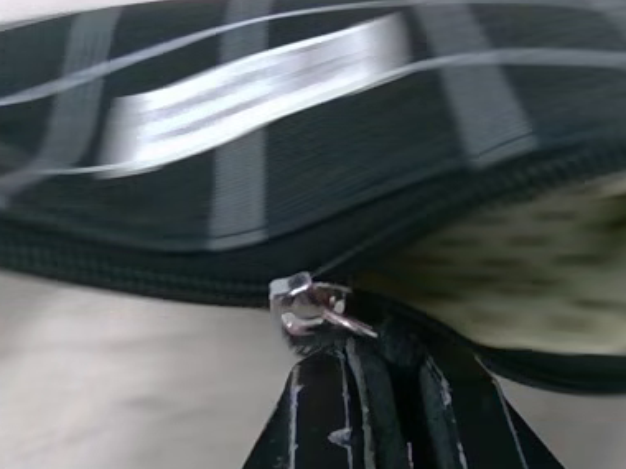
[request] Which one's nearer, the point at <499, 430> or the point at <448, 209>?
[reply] the point at <499, 430>
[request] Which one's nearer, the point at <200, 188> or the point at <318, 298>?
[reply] the point at <318, 298>
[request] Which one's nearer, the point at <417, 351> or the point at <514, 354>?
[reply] the point at <417, 351>
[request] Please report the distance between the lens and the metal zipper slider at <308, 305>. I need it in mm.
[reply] 87 millimeters
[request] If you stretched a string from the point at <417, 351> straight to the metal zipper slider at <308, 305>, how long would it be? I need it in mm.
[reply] 17 millimeters
